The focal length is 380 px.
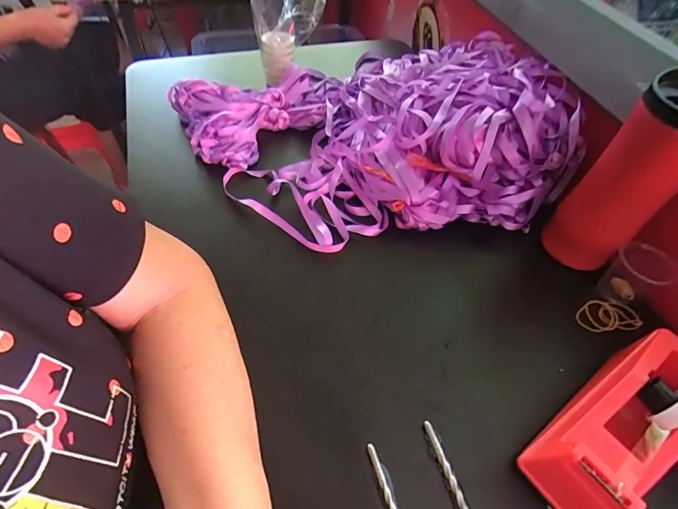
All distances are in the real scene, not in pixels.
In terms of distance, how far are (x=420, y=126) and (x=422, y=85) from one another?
67 mm

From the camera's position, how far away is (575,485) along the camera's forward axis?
248 mm

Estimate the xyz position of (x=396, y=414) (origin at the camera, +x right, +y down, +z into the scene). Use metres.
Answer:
(0.048, 0.134, 0.315)

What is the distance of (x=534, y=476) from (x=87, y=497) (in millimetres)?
289

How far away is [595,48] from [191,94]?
2.209ft

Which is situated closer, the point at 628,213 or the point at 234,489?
the point at 234,489

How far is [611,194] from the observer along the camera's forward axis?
13.54 inches

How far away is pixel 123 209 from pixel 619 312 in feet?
1.509

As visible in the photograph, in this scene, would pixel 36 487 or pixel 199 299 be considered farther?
pixel 199 299

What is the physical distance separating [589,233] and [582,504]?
0.236 metres

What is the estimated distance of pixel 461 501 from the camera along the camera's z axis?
27.4 cm

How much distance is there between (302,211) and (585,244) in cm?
29.8

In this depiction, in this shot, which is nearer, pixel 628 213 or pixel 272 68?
pixel 628 213

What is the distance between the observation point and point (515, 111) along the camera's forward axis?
0.407 m

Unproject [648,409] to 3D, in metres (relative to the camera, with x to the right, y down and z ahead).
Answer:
(0.221, 0.111, 0.269)

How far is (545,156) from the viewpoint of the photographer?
429mm

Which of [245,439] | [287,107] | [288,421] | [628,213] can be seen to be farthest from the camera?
[287,107]

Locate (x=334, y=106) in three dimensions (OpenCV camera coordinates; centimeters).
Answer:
(-0.6, -21.9, 55.7)

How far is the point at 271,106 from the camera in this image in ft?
1.754

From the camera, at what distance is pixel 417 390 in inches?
13.05

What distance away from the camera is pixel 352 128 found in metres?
0.512

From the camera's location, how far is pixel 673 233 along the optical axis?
1.179 feet

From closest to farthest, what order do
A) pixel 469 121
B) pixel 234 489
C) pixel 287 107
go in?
pixel 234 489
pixel 469 121
pixel 287 107
